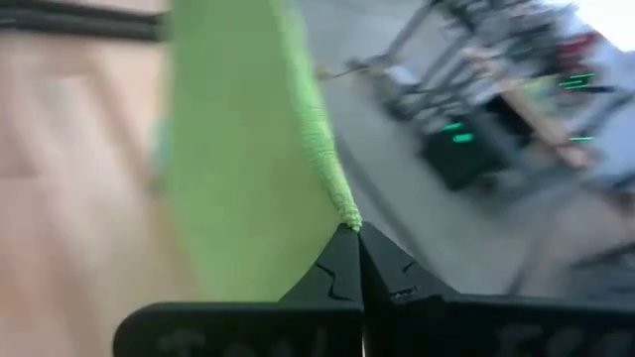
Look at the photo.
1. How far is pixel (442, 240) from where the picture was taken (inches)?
approx. 92.7 inches
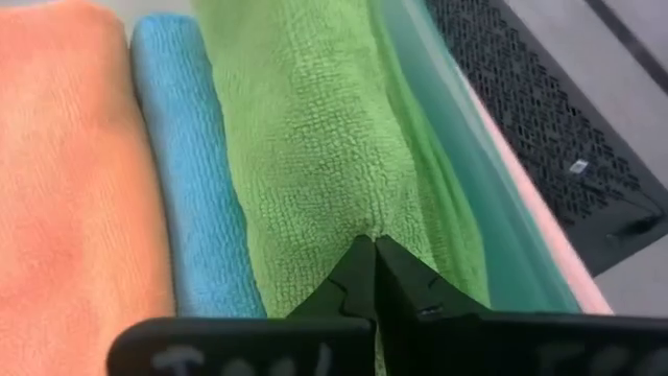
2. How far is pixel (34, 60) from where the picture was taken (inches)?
approx. 6.2 inches
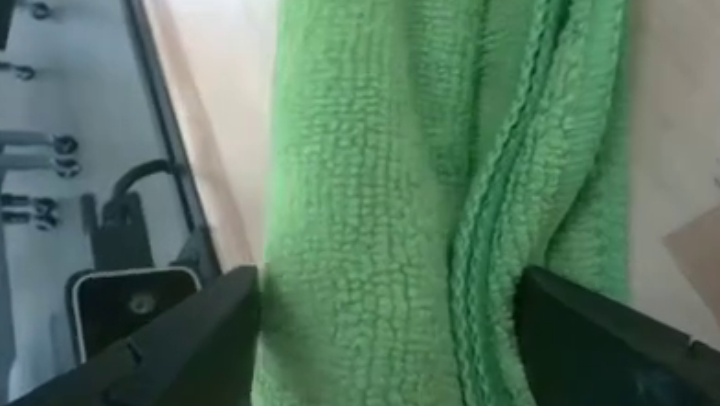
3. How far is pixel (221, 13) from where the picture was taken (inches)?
approx. 9.7 inches
